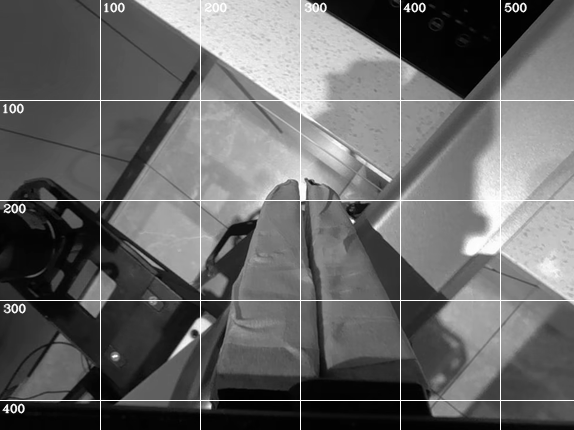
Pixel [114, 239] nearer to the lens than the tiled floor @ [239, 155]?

yep

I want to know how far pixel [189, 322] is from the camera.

44 cm

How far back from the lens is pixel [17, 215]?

43 cm

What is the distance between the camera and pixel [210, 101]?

116 cm

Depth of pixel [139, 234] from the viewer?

127 cm

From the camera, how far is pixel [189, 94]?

116 cm

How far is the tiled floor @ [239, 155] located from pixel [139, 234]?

44 cm

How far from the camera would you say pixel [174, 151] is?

121 cm

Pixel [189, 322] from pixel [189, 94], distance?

89 cm

